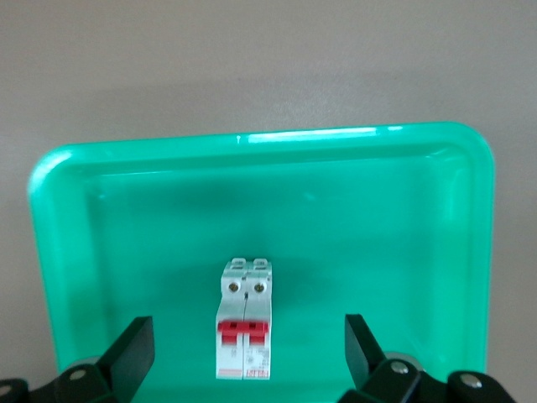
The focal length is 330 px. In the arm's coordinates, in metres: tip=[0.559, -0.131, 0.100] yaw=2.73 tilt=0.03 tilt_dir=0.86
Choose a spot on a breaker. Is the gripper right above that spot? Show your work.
Breaker: at (245, 329)
Spot straight below the gripper: (254, 276)
Gap right in the picture ≈ -0.005 m
Gap up in the picture ≈ -0.024 m
Picture right, in the arm's axes = (cos(yaw), sin(yaw)) = (cos(2.73), sin(2.73)) = (-0.916, 0.400)
Picture up, in the arm's axes = (-sin(yaw), cos(yaw)) = (-0.400, -0.916)
Move = gap right × picture right + gap up × picture up = -0.005 × (-0.916, 0.400) + (-0.024) × (-0.400, -0.916) = (0.014, 0.020) m
Target = tip + move = (0.559, -0.131) + (0.014, 0.020) = (0.573, -0.111) m
Distance to move = √(0.014² + 0.020²) = 0.024 m
Lined up (within 0.02 m)? 0.024 ≥ 0.02, so no
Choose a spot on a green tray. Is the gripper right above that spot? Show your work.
Green tray: at (377, 218)
Spot straight below the gripper: (254, 276)
Gap right in the picture ≈ 0.098 m
Gap up in the picture ≈ 0.031 m
Picture right, in the arm's axes = (cos(yaw), sin(yaw)) = (cos(2.73), sin(2.73)) = (-0.916, 0.400)
Picture up, in the arm's axes = (-sin(yaw), cos(yaw)) = (-0.400, -0.916)
Move = gap right × picture right + gap up × picture up = 0.098 × (-0.916, 0.400) + 0.031 × (-0.400, -0.916) = (-0.102, 0.011) m
Target = tip + move = (0.559, -0.131) + (-0.102, 0.011) = (0.457, -0.120) m
Distance to move = √((-0.102)² + 0.011²) = 0.103 m
Lined up (within 0.02 m)? 0.103 ≥ 0.02, so no
